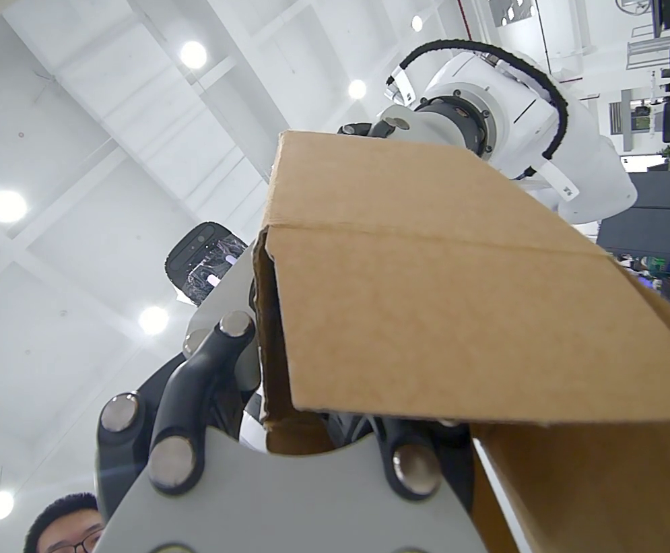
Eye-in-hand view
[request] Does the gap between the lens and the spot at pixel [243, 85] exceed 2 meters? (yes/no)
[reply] Yes.
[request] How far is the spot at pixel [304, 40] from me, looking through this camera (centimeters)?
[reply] The depth is 367.0 centimeters.
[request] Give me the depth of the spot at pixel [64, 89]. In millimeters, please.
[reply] I'd estimate 2383 millimeters.
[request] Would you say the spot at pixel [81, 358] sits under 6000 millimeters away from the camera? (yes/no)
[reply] Yes.
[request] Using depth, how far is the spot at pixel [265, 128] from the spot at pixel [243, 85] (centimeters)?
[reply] It comes to 52.0 centimeters.
